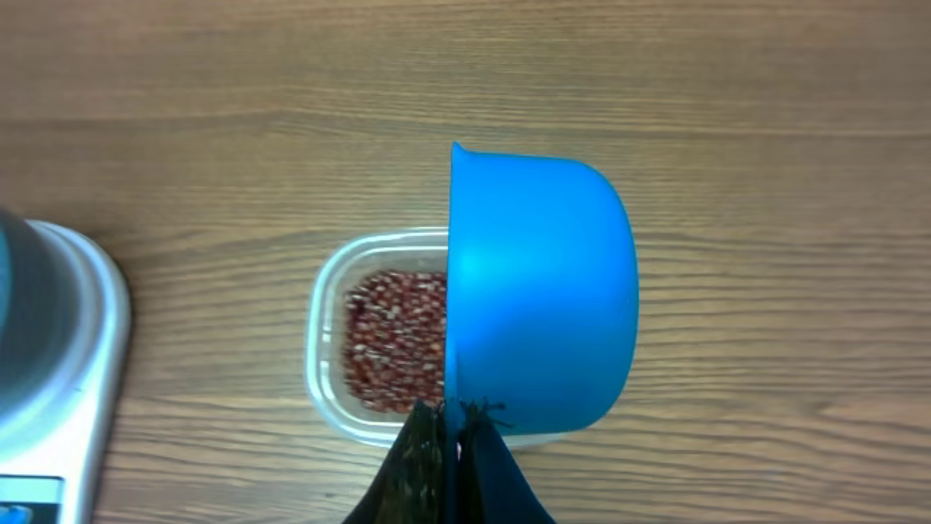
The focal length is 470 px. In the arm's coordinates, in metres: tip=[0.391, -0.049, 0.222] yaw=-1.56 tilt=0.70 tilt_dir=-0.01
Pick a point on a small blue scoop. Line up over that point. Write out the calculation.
Small blue scoop: pixel (541, 291)
Where the gripper would land: (455, 405)
Gap right in the picture ≈ 0.017 m
Gap up in the picture ≈ 0.030 m
Picture right, in the arm's axes = (cos(yaw), sin(yaw)) = (cos(-1.56), sin(-1.56)) = (0.011, -1.000)
Picture up, in the arm's axes = (-sin(yaw), cos(yaw)) = (1.000, 0.011)
Move = gap right × picture right + gap up × picture up = 0.017 × (0.011, -1.000) + 0.030 × (1.000, 0.011) = (0.030, -0.017) m
Target = tip + move = (0.391, -0.049) + (0.030, -0.017) = (0.421, -0.066) m
Length of the move = √(0.030² + (-0.017)²) = 0.034 m
Lined up already (within 0.02 m)? 0.034 ≥ 0.02, so no
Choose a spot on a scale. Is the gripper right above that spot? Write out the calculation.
Scale: pixel (56, 422)
Where the gripper would land: (455, 405)
Gap right in the picture ≈ -0.248 m
Gap up in the picture ≈ -0.013 m
Picture right, in the arm's axes = (cos(yaw), sin(yaw)) = (cos(-1.56), sin(-1.56)) = (0.011, -1.000)
Picture up, in the arm's axes = (-sin(yaw), cos(yaw)) = (1.000, 0.011)
Move = gap right × picture right + gap up × picture up = -0.248 × (0.011, -1.000) + (-0.013) × (1.000, 0.011) = (-0.016, 0.248) m
Target = tip + move = (0.391, -0.049) + (-0.016, 0.248) = (0.375, 0.199) m
Length of the move = √((-0.016)² + 0.248²) = 0.249 m
Lined up (within 0.02 m)? 0.249 ≥ 0.02, so no
